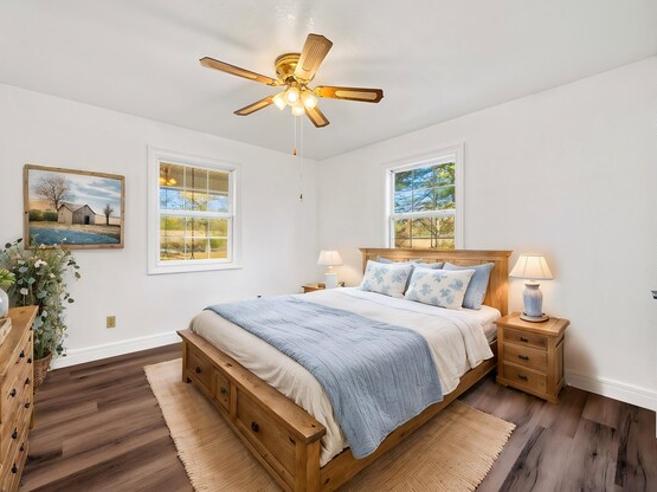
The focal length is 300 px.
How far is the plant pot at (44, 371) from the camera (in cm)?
251.2
